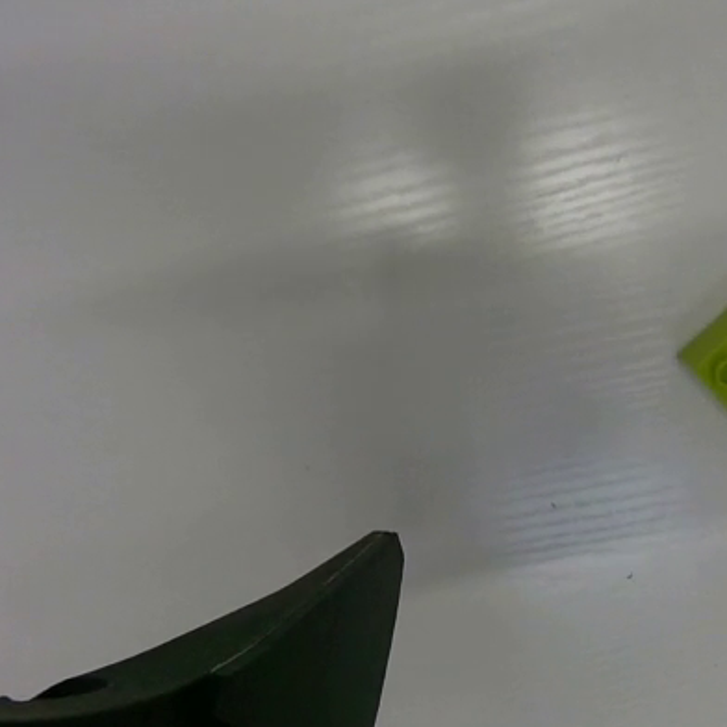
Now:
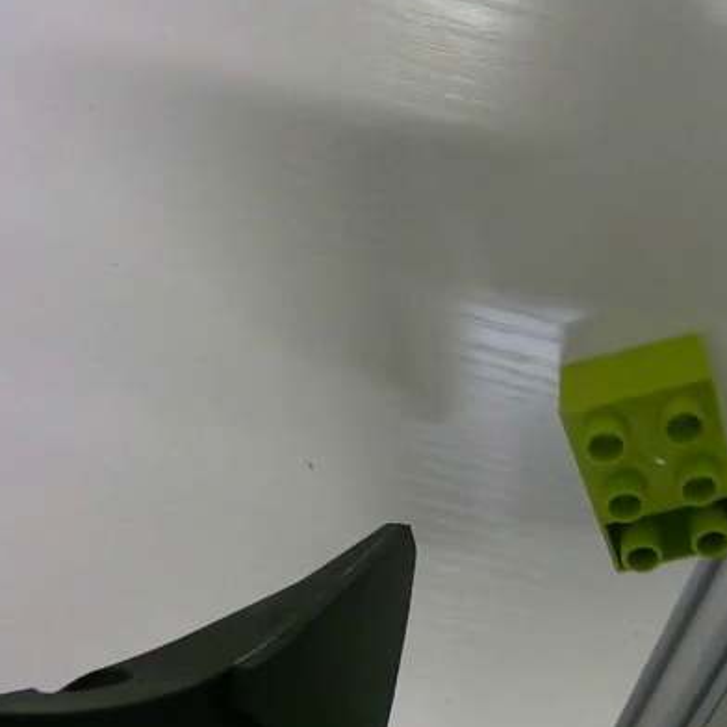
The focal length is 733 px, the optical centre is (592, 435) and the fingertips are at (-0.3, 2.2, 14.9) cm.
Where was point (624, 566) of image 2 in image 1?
out of view
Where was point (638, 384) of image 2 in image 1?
out of view
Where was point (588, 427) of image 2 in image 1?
[715, 367]
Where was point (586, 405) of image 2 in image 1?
[706, 359]
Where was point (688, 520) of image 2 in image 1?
out of view
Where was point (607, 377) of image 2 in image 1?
[709, 340]
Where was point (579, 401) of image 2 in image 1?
[701, 360]
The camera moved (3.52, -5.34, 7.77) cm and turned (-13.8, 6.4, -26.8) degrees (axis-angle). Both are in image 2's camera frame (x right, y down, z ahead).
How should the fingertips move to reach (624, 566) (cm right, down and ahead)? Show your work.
Same point in image 1: out of view, so can't triangulate
Depth ≈ 17.0 cm
Right of the camera = (x - centre x) · depth / focal length = (624 - 592) · 17.0 / 733 = 0.7 cm
Down from the camera = (y - centre y) · depth / focal length = (566 - 435) · 17.0 / 733 = 3.0 cm
Offset = (right, down, depth) - fingertips = (0.7, 3.0, 17.0) - (-0.3, 2.2, 14.9) = (1.0, 0.8, 2.1) cm
Is that point where the fingertips would close? no
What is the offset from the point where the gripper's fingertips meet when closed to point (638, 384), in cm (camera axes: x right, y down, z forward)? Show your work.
Same point in image 1: out of view, so can't triangulate
Depth ≈ 14.7 cm
Right of the camera = (x - centre x) · depth / focal length = (638 - 592) · 14.7 / 733 = 0.9 cm
Down from the camera = (y - centre y) · depth / focal length = (384 - 435) · 14.7 / 733 = -1.0 cm
Offset = (right, down, depth) - fingertips = (0.9, -1.0, 14.7) - (-0.3, 2.2, 14.9) = (1.2, -3.2, -0.2) cm
Is that point where the fingertips would close? no
